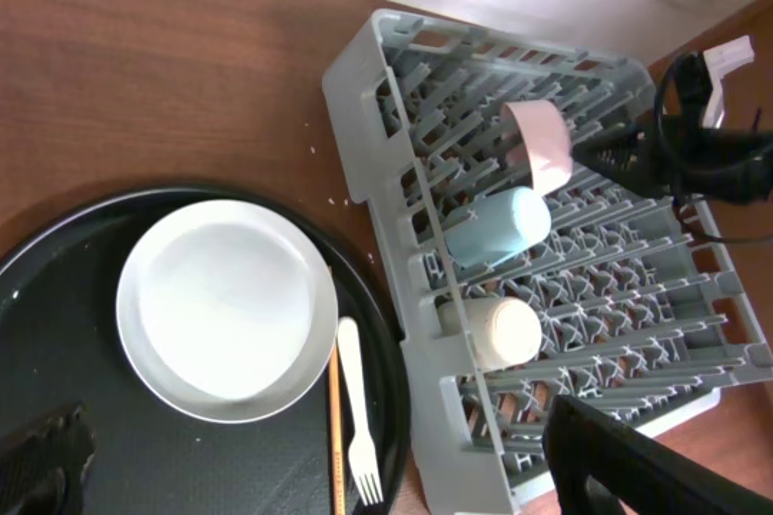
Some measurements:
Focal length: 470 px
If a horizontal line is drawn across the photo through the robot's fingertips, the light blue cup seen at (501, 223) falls above it.
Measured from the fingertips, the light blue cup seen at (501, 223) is 39.7 cm away.
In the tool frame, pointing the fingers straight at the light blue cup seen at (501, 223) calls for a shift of 17.2 cm right and 9.5 cm down.
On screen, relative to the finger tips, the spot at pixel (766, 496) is lower.
